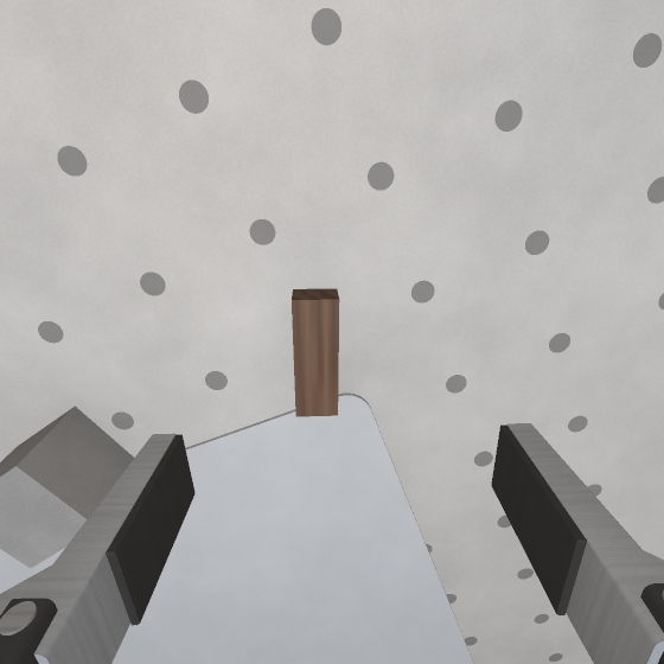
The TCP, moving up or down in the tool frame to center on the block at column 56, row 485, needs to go 4.4 centimeters down.
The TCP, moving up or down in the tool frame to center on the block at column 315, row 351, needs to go 0.3 centimeters up.
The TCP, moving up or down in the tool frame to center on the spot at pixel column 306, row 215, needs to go 5.6 centimeters up.
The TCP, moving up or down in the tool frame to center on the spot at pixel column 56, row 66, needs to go 10.6 centimeters up.
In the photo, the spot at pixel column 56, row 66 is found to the left of the gripper.
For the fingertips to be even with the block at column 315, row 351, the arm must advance 6.3 centimeters.
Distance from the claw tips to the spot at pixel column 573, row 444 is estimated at 16.8 centimeters.
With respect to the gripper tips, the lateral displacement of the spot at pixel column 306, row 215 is 1.3 centimeters to the left.
